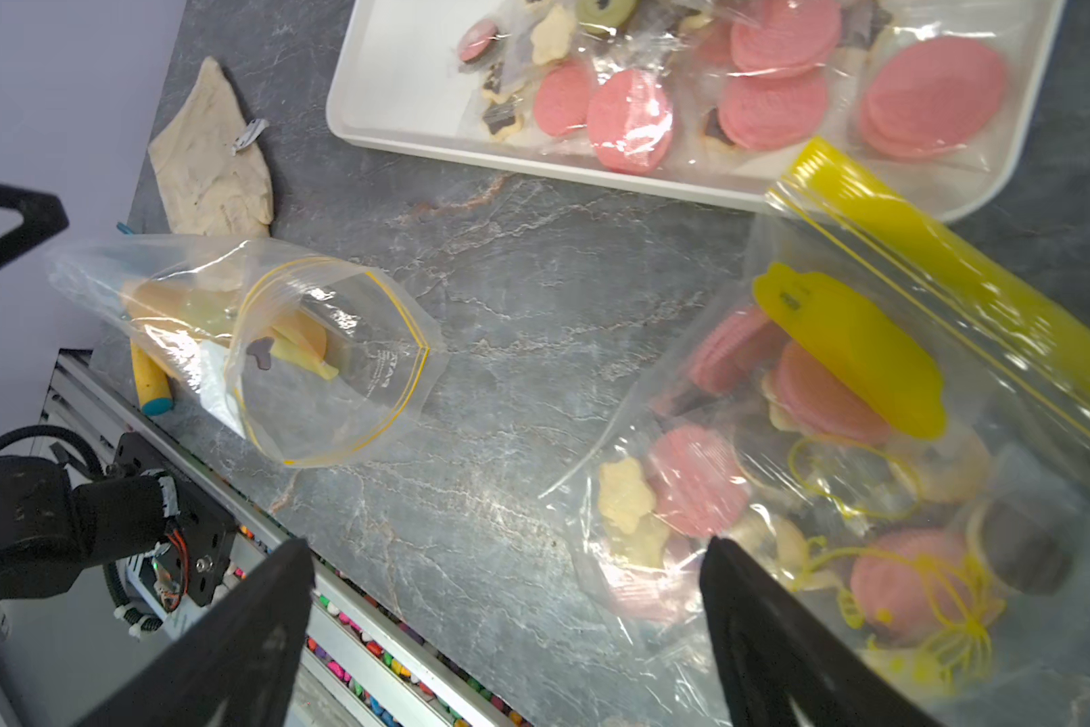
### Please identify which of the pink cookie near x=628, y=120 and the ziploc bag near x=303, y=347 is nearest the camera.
The pink cookie is the nearer one.

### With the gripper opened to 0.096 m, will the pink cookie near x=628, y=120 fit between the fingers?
yes

